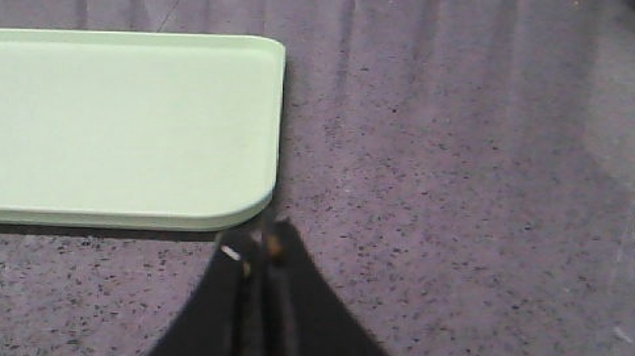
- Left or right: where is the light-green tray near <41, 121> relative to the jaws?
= left
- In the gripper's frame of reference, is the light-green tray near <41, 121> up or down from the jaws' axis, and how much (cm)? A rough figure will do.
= down 8
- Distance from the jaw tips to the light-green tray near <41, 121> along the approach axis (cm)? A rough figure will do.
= 27
